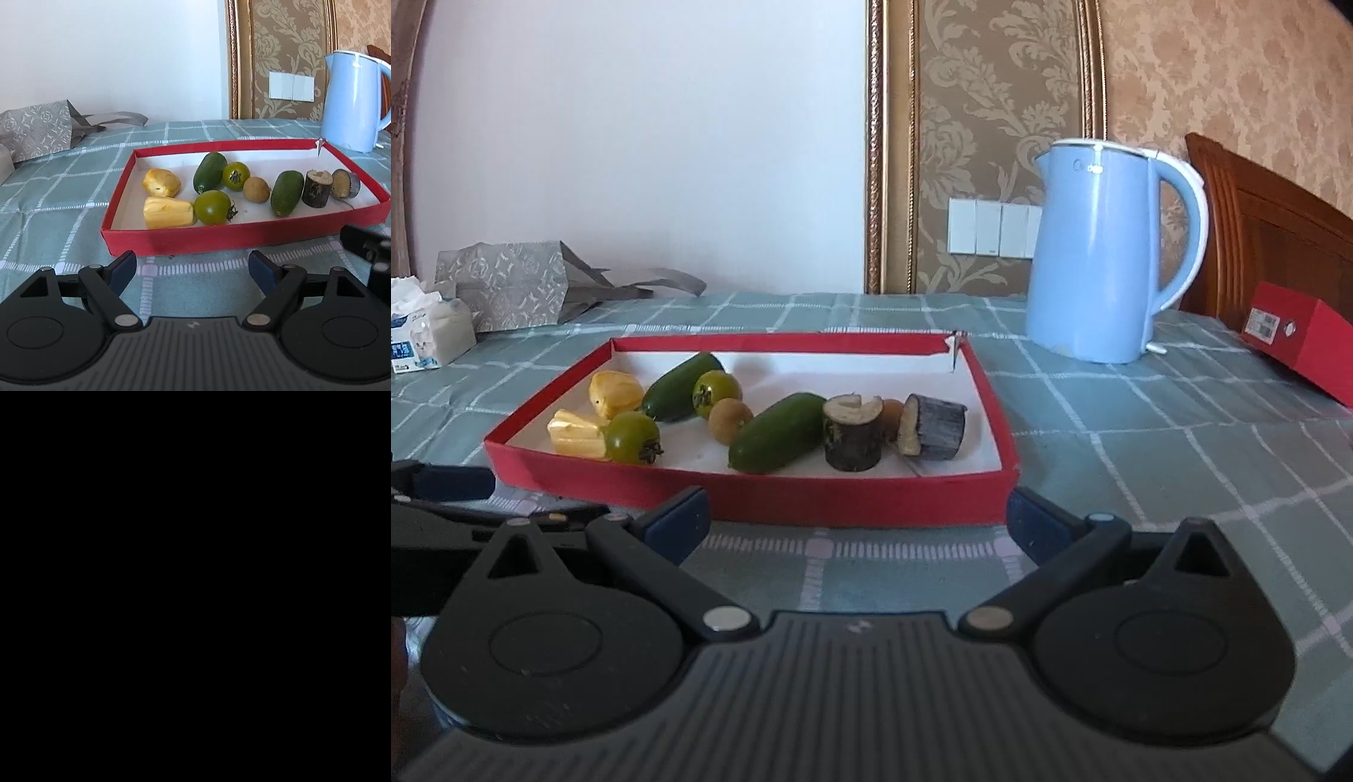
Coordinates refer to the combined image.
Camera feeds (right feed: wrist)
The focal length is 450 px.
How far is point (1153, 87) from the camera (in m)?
0.59
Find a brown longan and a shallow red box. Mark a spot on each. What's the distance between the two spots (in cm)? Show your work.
Brown longan: at (729, 421), depth: about 26.7 cm
Shallow red box: at (775, 495), depth: about 20.0 cm
Difference across the image: about 4.9 cm
Depth difference = 26.7 - 20.0 = 6.7 cm
Straight-line distance = sqrt(difference across the image^2 + depth difference^2) = sqrt(4.9^2 + 6.7^2) = 8.3 cm
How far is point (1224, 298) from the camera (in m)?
0.61
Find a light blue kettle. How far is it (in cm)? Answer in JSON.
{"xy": [1101, 253], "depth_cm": 39.8}
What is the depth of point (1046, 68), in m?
0.56
